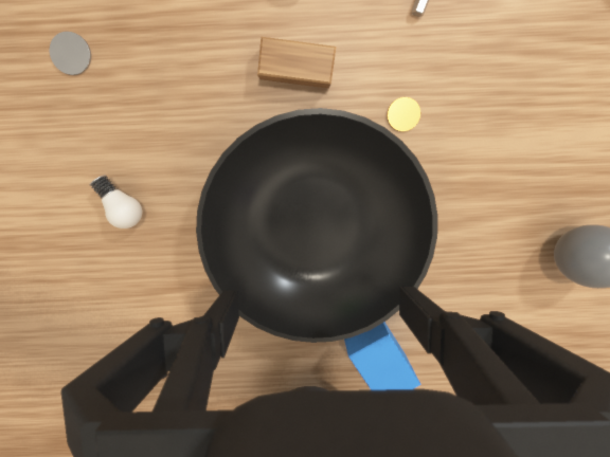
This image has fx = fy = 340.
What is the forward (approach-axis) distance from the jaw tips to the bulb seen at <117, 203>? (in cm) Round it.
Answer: ~6 centimetres
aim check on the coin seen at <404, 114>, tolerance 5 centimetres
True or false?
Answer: False
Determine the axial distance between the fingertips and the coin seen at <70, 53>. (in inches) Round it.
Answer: ~3 inches
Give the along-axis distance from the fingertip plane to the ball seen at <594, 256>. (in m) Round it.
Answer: ~0.05 metres
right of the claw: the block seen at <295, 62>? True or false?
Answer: False
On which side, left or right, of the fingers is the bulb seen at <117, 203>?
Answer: Left
